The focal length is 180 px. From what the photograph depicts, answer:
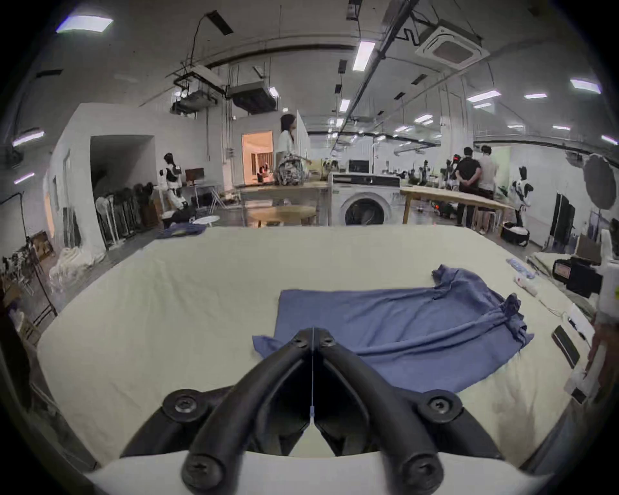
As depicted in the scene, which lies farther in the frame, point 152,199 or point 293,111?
point 293,111

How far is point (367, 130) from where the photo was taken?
7018mm

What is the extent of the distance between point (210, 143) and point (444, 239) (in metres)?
6.67

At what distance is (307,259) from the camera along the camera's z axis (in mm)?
641

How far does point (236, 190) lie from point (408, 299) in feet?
5.26

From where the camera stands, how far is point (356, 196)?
4.703ft

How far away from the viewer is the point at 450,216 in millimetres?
3432

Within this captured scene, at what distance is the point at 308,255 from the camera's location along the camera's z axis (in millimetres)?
670

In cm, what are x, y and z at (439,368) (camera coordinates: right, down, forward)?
(23.9, 22.3, 23.4)

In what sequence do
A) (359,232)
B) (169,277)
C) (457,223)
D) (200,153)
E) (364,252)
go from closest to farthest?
(169,277) → (364,252) → (359,232) → (457,223) → (200,153)

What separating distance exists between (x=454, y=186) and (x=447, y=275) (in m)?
4.39

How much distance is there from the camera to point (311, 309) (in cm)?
41.0

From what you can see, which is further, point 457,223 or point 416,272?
point 457,223

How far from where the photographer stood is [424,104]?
5.04m

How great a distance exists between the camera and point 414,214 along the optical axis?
3901 millimetres

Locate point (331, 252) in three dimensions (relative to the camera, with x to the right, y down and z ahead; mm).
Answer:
(83, 17, 694)

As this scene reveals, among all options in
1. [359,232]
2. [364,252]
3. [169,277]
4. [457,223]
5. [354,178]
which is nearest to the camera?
[169,277]

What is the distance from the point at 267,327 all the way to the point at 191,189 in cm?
573.1

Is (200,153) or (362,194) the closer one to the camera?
(362,194)

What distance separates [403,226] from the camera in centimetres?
100.1

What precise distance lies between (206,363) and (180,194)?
3.95m

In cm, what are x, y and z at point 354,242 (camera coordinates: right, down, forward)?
(19.5, -2.5, 78.6)

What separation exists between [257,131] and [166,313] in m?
6.78
